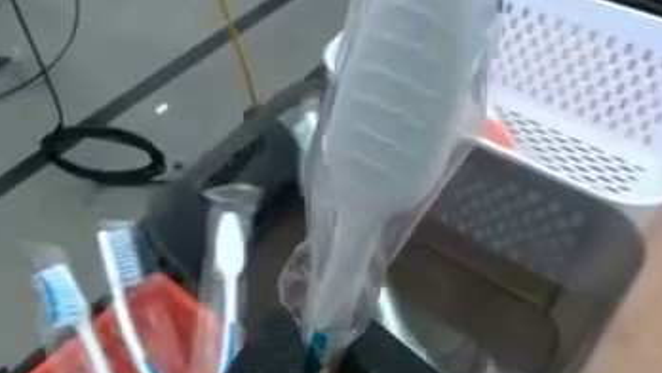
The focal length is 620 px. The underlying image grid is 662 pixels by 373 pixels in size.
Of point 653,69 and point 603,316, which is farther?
point 653,69

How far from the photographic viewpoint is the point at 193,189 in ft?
0.98

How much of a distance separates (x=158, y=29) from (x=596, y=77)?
182.9 centimetres

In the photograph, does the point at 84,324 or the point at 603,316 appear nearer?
the point at 84,324

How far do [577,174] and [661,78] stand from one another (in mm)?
70

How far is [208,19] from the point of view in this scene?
6.717 ft

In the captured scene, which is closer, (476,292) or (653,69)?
(476,292)

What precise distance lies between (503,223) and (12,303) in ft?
4.21

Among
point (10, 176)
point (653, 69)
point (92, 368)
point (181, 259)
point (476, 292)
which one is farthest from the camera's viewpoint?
point (10, 176)

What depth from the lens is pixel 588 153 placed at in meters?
0.42

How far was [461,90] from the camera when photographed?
0.261 ft

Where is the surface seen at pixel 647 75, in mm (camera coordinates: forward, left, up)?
(391, -186, 65)

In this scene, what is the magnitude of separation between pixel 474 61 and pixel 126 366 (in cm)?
23.4

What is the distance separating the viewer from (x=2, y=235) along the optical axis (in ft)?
4.72

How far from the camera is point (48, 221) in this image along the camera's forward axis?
4.802 feet

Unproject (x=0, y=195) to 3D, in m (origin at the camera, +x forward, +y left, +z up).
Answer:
(1.528, 0.865, -0.020)

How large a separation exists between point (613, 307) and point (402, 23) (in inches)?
9.38

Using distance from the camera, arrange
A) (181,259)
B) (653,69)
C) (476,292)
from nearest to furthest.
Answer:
1. (181,259)
2. (476,292)
3. (653,69)

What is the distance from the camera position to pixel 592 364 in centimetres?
32.0

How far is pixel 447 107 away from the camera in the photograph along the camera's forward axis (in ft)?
0.26

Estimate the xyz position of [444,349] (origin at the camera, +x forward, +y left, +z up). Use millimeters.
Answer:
(327, -59, -86)

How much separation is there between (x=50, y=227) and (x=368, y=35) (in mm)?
1541

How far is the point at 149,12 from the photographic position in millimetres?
2095
